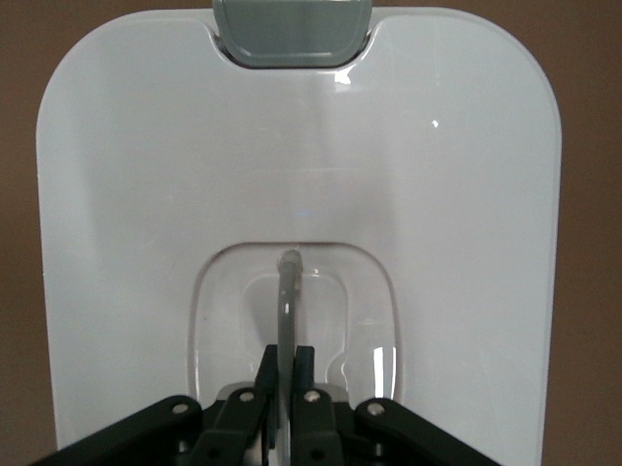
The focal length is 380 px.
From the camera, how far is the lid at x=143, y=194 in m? 0.163 metres
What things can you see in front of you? I can see a white plastic box or lid with a grey tab, a clear rounded panel, a thin grey rod and my black gripper on a brown background.
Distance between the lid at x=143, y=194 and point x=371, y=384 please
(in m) 0.130 metres
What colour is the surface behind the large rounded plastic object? Brown
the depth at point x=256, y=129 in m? 0.158 metres
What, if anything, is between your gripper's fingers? A thin grey rod-like handle
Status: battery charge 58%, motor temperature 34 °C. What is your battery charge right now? My battery charge is 58%.
